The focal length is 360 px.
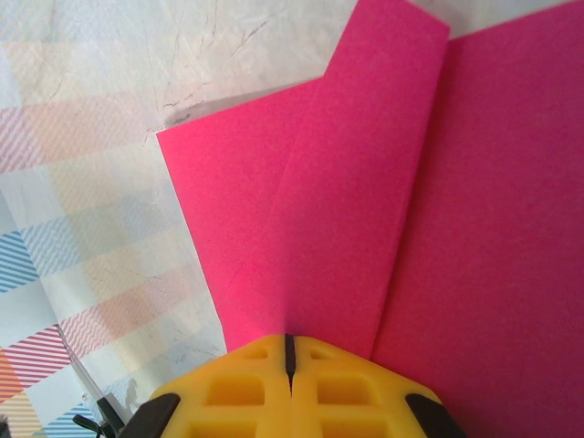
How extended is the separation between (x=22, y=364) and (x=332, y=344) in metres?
0.69

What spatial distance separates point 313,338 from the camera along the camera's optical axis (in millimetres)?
86

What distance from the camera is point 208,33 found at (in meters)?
0.07

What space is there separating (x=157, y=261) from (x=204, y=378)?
87 mm

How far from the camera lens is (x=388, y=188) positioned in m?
0.06

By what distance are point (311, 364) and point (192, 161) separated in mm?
59

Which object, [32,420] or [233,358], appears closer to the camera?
[233,358]

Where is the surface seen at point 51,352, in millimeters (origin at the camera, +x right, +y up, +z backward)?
(-400, -224, -601)

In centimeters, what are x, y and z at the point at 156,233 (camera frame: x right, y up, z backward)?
(-5.0, -0.5, -13.6)

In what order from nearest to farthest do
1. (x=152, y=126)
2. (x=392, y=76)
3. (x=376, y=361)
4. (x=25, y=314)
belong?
(x=392, y=76) < (x=376, y=361) < (x=152, y=126) < (x=25, y=314)

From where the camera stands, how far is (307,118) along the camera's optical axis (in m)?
0.06

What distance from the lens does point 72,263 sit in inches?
11.21

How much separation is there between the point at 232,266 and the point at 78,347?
473mm

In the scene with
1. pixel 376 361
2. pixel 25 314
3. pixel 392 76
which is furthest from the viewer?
pixel 25 314

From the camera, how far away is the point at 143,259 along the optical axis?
15.7 centimetres

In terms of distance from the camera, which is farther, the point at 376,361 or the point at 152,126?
the point at 152,126

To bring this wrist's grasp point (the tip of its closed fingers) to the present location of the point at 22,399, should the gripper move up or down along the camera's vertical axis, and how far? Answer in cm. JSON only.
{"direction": "down", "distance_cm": 25.8}

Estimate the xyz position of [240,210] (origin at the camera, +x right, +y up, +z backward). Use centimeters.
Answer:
(-1.2, 0.2, -8.8)

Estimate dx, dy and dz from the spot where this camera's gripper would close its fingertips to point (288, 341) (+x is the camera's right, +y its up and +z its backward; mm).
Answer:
(-1, 7, 9)

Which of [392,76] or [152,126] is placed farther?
[152,126]

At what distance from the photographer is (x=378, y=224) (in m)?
0.06

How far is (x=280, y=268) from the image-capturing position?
0.280ft

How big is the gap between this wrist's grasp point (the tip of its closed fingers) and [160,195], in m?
0.07

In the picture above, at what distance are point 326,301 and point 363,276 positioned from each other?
1.3cm

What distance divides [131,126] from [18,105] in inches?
6.48

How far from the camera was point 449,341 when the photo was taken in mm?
60

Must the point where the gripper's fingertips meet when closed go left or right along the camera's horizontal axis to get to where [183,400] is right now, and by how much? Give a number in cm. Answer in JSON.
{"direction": "left", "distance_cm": 1.9}
